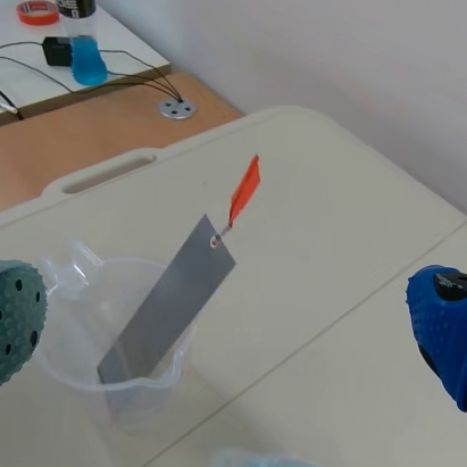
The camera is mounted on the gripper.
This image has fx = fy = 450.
<question>Tell me how wide the blue solution near (88, 65) is.
A. 6.2 cm
B. 1.5 cm
C. 3.1 cm</question>
<answer>A.</answer>
